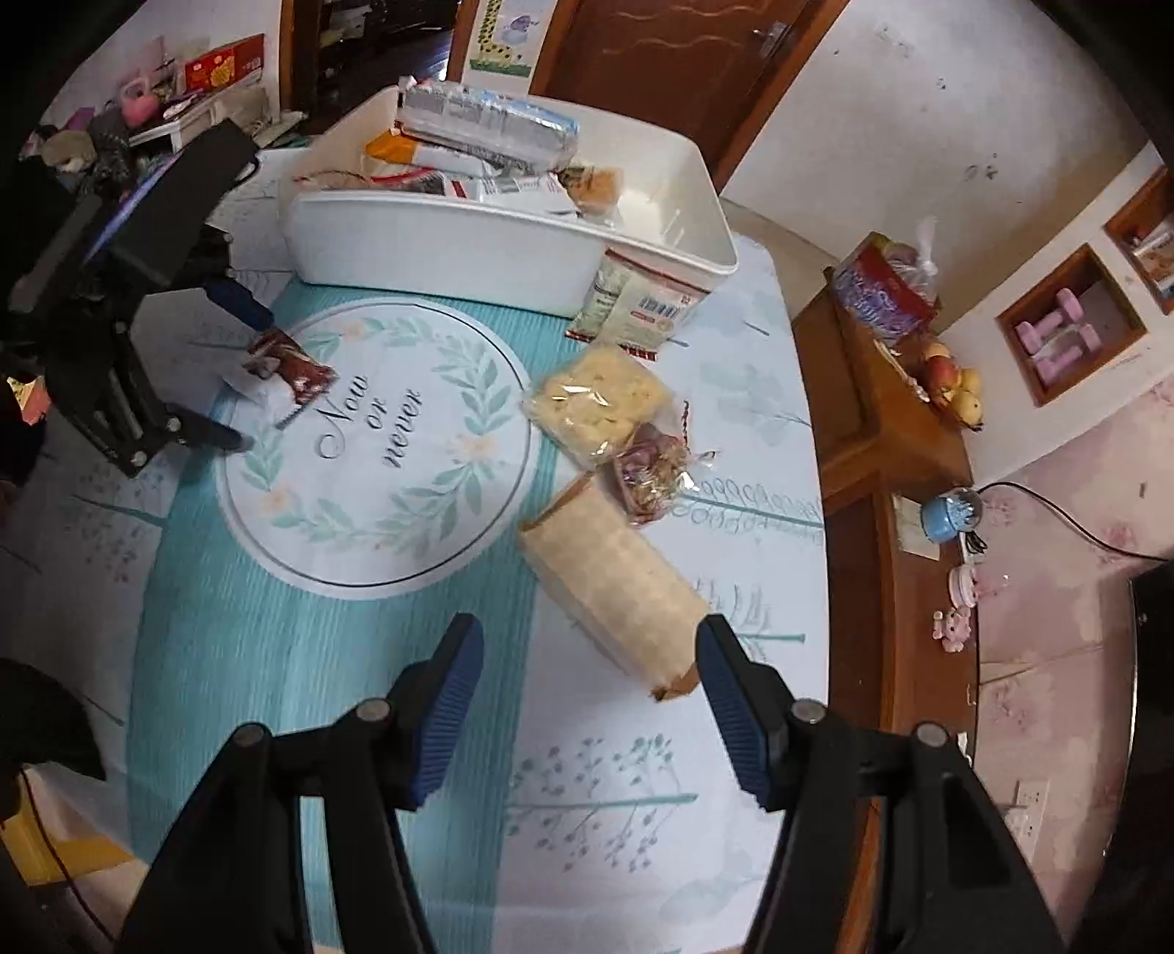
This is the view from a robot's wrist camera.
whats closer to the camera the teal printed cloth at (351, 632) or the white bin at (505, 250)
The teal printed cloth is closest.
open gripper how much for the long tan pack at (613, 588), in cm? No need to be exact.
Just about 6 centimetres.
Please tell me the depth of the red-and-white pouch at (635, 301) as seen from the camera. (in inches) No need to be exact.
The camera is 10 inches from the red-and-white pouch at (635, 301).
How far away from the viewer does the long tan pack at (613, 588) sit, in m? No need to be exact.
0.23 metres or so.
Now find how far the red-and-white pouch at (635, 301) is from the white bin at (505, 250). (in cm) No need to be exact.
It's about 9 centimetres.
